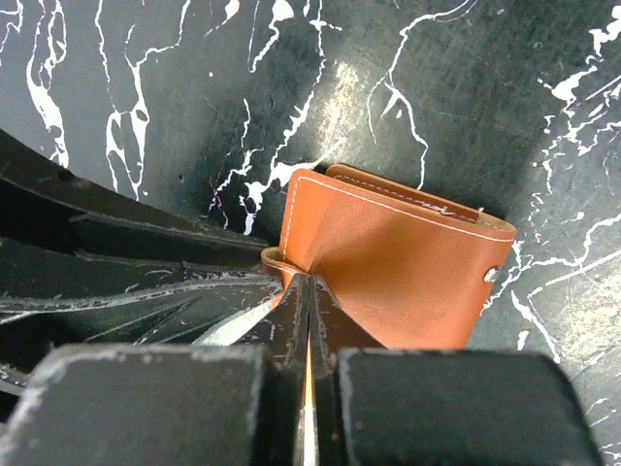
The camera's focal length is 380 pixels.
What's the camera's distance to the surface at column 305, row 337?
That's 0.087 metres.
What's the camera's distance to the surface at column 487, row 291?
That's 0.129 metres.
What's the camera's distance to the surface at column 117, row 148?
That's 0.186 metres.
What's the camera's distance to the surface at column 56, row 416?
That's 0.031 metres.
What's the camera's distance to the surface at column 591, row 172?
That's 0.117 metres.
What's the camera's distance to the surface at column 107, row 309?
That's 0.121 metres.
